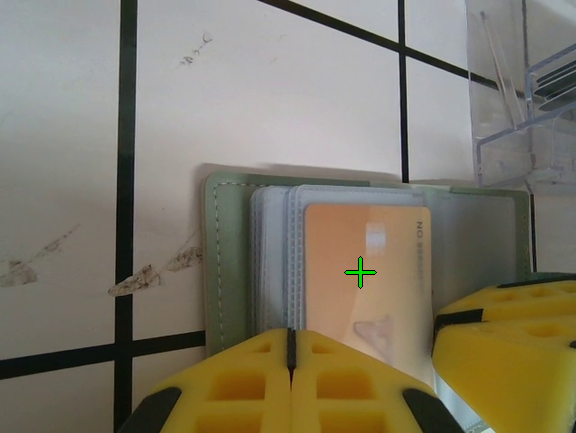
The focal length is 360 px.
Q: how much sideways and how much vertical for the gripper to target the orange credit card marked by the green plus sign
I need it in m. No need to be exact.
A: Right by 0.02m / up by 0.01m
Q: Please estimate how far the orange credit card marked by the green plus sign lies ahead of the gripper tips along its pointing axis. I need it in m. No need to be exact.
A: 0.02m
